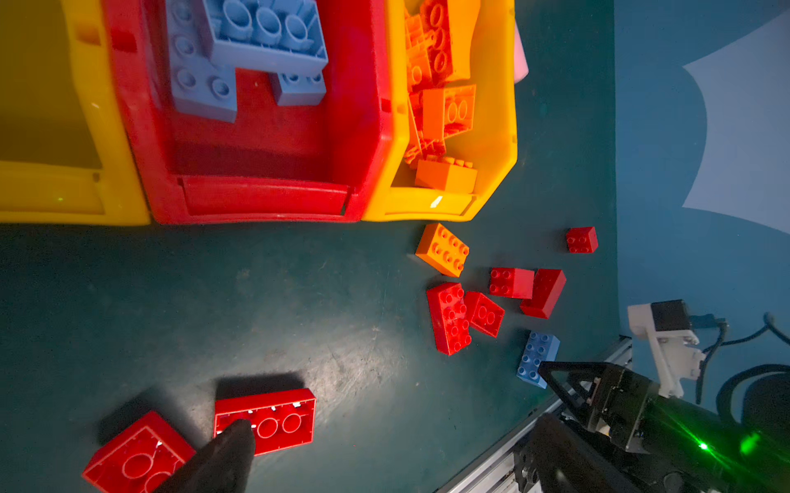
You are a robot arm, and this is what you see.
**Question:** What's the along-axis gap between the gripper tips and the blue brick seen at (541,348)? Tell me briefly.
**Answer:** 8.5 inches along the approach axis.

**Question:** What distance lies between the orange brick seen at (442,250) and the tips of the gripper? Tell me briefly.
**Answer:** It measures 7.4 inches.

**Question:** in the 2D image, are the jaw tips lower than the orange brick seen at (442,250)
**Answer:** Yes.

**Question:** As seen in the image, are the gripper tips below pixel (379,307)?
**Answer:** Yes.

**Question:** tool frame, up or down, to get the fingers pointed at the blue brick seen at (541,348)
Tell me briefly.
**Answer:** Move the gripper down.

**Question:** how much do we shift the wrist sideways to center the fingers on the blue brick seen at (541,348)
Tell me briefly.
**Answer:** Roughly 8.0 inches to the right.

